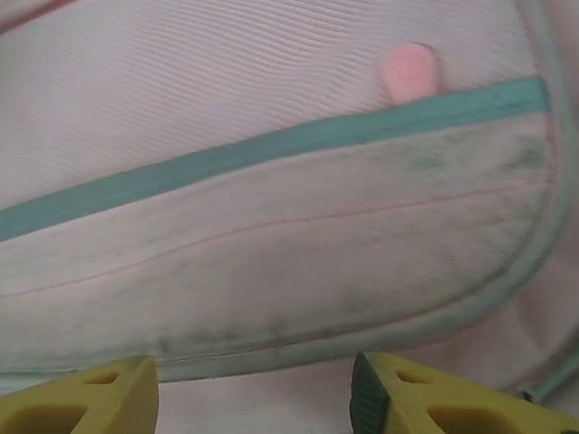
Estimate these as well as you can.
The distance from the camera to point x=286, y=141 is 5.8 inches.
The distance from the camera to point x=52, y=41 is 7.3 inches.
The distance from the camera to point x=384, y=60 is 5.5 inches.
